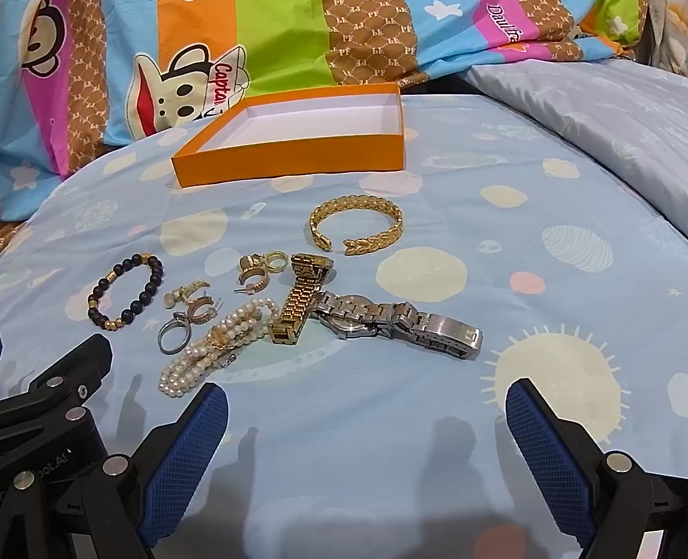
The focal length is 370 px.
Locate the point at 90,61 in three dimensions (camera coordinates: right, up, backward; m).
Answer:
(-0.486, 0.411, -0.489)

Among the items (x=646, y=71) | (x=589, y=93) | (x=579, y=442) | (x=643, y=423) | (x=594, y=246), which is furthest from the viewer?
(x=646, y=71)

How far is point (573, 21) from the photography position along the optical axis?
1.669ft

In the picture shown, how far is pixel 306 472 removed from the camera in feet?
0.415

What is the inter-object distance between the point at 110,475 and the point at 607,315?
8.44 inches

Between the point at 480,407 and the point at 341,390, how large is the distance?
2.29 inches

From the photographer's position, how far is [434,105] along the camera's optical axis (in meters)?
0.435

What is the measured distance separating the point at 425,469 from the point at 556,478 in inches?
2.33

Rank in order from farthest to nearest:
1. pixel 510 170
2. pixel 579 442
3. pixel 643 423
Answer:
1. pixel 510 170
2. pixel 643 423
3. pixel 579 442

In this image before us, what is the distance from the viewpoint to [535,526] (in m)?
0.097

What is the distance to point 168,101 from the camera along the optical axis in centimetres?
49.3

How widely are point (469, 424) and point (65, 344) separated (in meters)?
0.237

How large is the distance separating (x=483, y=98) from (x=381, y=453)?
505mm

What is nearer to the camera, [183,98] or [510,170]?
[510,170]

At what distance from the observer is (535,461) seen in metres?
0.085

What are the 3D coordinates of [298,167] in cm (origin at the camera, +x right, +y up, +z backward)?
(-3.8, 9.2, -29.7)

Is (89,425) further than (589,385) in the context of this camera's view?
No

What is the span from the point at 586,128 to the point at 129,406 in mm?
429

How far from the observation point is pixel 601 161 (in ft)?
0.917

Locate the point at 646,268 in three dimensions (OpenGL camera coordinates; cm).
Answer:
(19.1, 0.8, -17.8)

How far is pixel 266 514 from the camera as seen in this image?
0.376ft

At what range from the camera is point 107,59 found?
47.0 centimetres

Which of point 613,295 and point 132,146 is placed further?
point 132,146
